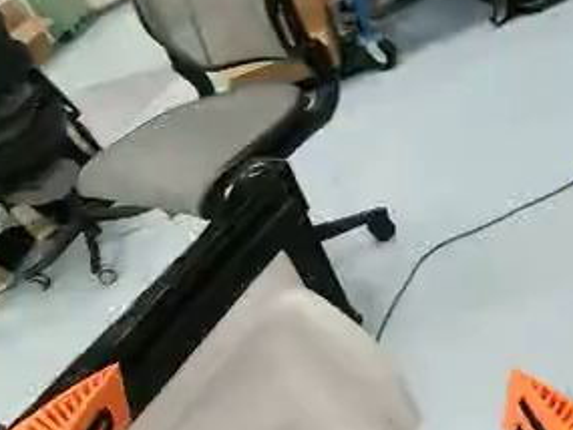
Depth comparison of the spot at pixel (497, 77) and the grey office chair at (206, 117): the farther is the spot at pixel (497, 77).
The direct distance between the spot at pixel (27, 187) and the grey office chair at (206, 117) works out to 1.06 metres.
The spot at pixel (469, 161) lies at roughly 1.53 metres from the camera.
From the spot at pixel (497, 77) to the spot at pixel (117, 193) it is 1.48 metres.
